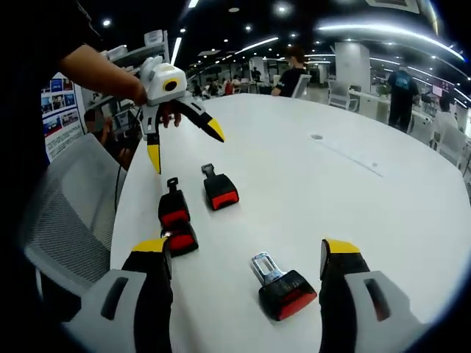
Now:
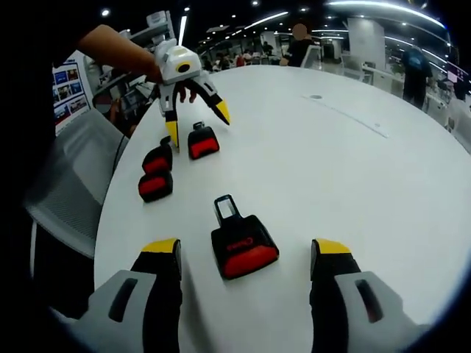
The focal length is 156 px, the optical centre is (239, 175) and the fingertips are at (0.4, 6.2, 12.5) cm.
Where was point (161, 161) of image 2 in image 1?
[180, 213]
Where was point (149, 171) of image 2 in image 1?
[167, 224]
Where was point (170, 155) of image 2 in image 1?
[182, 202]
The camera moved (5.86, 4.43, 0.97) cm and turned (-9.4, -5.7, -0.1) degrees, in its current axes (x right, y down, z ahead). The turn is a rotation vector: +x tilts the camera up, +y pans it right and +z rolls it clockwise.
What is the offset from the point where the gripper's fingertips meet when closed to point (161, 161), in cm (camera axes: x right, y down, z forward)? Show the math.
Same point in image 1: (180, 213)
Lens distortion: too large to triangulate
Estimated depth: about 23.4 cm
Right of the camera: about -13.0 cm
Down from the camera: about -2.2 cm
Offset = (right, down, depth) - fingertips = (-13.0, -2.2, 23.4) - (0.4, 6.2, 12.5) = (-13.4, -8.4, 10.9) cm
Would the fingertips close on that exact spot? no
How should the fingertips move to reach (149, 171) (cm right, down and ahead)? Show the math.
Same point in image 1: (167, 224)
Lens distortion: too large to triangulate
Estimated depth: about 23.0 cm
Right of the camera: about -15.1 cm
Down from the camera: about -0.5 cm
Offset = (right, down, depth) - fingertips = (-15.1, -0.5, 23.0) - (0.4, 6.2, 12.5) = (-15.5, -6.7, 10.5) cm
Would the fingertips close on that exact spot? no
